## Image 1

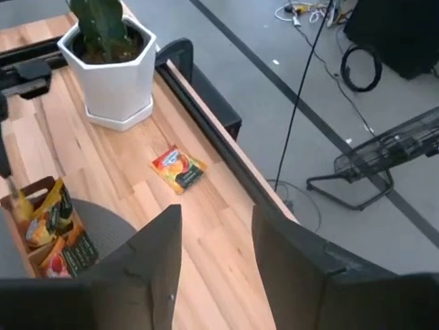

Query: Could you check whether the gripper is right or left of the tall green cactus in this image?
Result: Right
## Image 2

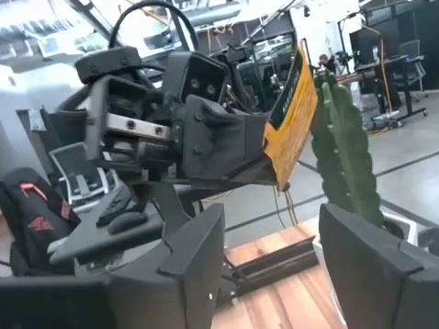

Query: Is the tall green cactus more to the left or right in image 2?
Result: Right
